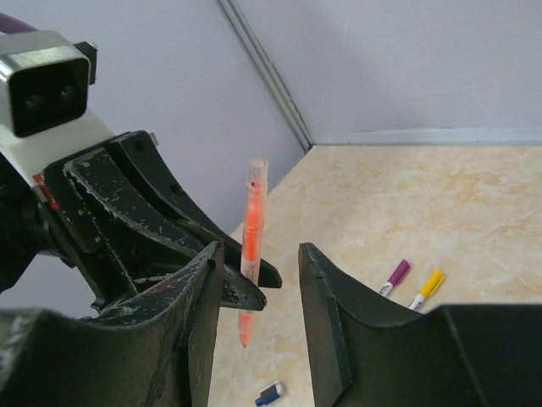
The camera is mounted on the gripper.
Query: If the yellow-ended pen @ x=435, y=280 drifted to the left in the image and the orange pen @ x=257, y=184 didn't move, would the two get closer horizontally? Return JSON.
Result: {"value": "yes"}
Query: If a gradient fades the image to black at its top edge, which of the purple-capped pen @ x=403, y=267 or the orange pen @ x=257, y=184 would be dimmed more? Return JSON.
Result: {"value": "the orange pen"}
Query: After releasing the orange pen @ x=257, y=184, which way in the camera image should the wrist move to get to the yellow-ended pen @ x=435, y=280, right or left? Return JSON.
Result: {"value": "right"}
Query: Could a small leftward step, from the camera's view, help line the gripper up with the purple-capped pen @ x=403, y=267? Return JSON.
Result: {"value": "no"}
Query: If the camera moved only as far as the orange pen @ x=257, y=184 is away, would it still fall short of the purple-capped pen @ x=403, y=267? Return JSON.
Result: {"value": "yes"}
